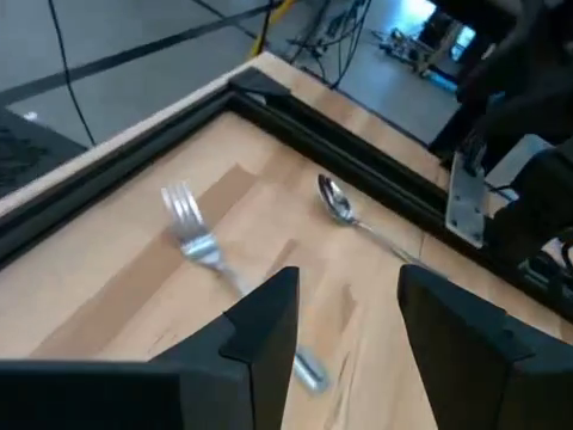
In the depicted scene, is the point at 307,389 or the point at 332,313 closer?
the point at 307,389

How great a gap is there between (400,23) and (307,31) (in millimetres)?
1547

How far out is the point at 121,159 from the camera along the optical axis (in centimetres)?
32.4

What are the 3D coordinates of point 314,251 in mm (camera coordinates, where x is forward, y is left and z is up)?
(359, -27, -34)

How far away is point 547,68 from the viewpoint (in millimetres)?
255

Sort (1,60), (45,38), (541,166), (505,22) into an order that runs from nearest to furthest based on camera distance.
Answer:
1. (541,166)
2. (505,22)
3. (1,60)
4. (45,38)

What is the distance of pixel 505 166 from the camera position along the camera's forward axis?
529 mm

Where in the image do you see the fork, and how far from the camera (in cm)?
(201, 244), 31.5 cm

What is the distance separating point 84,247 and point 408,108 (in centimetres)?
278.8

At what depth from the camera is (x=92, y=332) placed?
24.6cm

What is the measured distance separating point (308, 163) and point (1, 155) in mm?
438

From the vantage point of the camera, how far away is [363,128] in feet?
1.753

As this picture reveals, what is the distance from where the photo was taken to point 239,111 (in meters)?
0.455

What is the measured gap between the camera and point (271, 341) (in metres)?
0.069

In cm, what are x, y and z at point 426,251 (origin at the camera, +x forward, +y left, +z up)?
(41.8, -15.6, -4.0)

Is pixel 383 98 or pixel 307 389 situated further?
pixel 383 98

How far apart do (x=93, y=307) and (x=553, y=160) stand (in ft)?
1.339

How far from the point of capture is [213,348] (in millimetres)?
62
